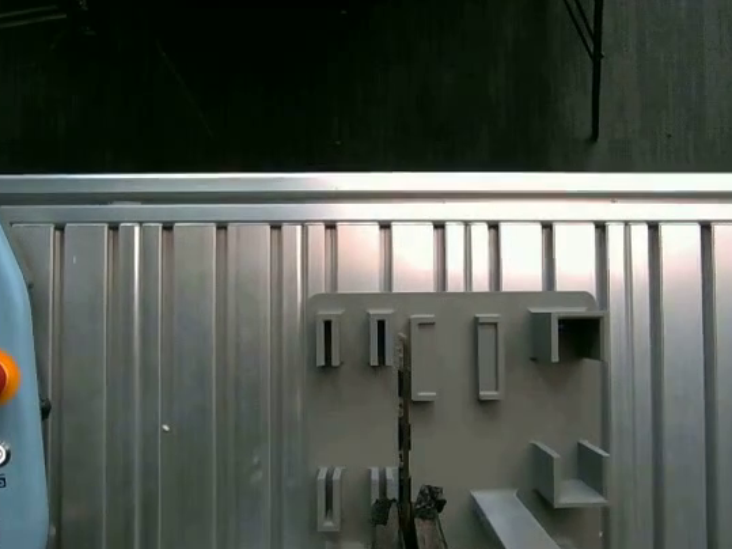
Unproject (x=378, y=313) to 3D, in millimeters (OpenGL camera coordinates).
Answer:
(8, -26, -364)

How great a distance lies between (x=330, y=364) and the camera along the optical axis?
367 mm

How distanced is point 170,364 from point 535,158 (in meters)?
1.047

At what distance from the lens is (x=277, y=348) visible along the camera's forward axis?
386mm

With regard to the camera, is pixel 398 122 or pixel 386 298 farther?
pixel 398 122

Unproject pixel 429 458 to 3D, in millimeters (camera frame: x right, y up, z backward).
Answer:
(45, -131, -376)

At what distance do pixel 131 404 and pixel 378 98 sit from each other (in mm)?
1005

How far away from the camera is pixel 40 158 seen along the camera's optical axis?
122.2 centimetres

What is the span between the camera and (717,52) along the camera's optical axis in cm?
127.1

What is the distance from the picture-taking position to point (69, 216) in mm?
392

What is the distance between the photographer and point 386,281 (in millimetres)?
393

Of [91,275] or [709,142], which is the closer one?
[91,275]

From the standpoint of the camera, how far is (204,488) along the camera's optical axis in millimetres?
380

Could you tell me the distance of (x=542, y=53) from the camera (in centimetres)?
125.5

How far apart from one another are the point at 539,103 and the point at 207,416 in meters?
1.115

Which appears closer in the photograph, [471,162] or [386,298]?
[386,298]

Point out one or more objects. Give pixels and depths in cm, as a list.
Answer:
- grey fixture plate (452, 426): 37.7 cm

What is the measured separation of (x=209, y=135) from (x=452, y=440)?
103.6 centimetres
